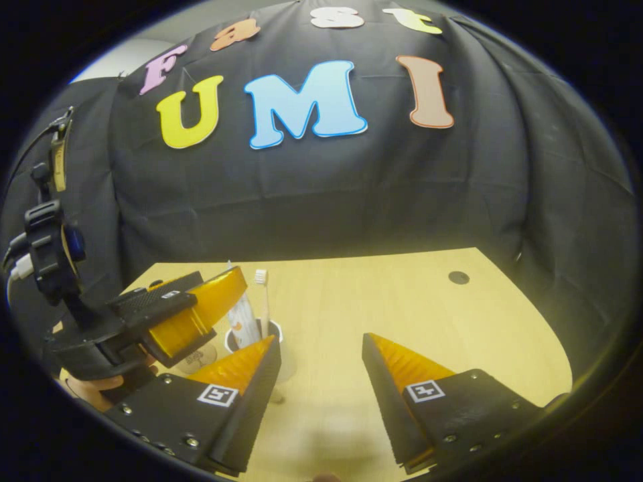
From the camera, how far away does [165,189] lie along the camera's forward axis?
665 mm

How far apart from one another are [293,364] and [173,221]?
768 mm

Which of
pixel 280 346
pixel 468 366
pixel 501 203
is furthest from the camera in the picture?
pixel 501 203

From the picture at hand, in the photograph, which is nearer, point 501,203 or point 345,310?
point 345,310

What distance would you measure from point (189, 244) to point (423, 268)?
0.840m

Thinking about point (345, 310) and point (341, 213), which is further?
point (341, 213)

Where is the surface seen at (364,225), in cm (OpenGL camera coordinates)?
(12.9, 5.1, -63.5)

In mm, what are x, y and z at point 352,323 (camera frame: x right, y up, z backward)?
(56, -167, -360)

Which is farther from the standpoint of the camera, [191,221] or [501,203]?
[191,221]

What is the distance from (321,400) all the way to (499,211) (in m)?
0.758

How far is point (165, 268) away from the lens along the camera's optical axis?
0.647m

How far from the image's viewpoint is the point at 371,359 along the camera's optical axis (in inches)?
4.54

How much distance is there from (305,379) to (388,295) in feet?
0.835

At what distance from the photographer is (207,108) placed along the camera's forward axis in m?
0.529

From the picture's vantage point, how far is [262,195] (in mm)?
640

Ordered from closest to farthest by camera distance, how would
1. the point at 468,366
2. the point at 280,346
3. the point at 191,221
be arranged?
the point at 468,366
the point at 280,346
the point at 191,221

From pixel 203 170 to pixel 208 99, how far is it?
1.005 ft

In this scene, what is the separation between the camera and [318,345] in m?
0.316

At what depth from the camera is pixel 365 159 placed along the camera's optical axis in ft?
1.796

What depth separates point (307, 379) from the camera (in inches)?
9.84

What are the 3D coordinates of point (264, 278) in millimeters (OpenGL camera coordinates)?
(-71, -52, -257)

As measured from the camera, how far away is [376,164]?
0.549 meters

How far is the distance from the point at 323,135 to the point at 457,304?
22.50 inches
